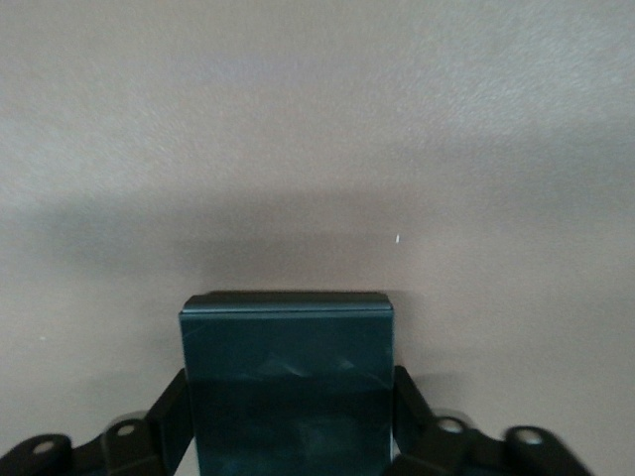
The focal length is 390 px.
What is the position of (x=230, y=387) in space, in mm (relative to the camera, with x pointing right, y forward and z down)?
(-30, 129, 50)

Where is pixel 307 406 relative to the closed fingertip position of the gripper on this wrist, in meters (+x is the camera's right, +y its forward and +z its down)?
(0.006, -0.034, -0.003)

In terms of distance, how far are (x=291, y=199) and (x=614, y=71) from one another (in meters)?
0.111

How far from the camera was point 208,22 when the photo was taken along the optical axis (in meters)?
0.125

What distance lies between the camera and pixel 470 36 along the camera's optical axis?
12.1 cm

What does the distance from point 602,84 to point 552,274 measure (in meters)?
0.063

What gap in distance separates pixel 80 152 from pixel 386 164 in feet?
0.354

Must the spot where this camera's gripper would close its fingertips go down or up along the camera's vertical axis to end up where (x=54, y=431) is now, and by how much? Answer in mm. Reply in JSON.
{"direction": "down", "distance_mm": 20}

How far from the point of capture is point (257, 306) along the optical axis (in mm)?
126

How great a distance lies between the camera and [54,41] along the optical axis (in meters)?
0.129

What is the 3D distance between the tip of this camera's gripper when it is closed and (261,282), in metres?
0.051

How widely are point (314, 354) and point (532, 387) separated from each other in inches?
3.34

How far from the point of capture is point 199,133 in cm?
13.2

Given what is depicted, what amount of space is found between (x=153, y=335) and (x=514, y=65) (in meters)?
0.159

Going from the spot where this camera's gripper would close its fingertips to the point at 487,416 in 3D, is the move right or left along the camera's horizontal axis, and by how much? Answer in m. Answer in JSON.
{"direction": "right", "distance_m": 0.075}

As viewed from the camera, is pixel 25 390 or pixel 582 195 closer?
pixel 582 195

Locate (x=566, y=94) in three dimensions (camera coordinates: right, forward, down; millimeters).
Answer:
(79, 122, -47)

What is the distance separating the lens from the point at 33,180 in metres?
0.139

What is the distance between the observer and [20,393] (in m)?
0.156

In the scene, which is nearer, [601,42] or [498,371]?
[601,42]

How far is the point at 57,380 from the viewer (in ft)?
0.506

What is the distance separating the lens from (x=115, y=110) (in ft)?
0.433

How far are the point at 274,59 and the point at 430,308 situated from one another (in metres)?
0.102

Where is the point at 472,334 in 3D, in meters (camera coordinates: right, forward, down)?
(0.056, 0.140, 0.035)

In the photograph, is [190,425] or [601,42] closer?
[601,42]
